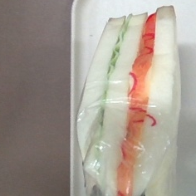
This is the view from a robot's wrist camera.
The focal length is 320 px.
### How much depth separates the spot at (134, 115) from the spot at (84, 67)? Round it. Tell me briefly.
16 cm farther.

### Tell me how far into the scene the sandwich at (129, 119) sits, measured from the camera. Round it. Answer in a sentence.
I'd estimate 15 cm.

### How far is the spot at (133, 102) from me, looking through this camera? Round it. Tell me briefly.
16 cm.

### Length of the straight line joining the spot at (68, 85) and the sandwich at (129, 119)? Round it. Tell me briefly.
Best guess: 18 cm.

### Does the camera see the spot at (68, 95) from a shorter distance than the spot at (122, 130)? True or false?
False

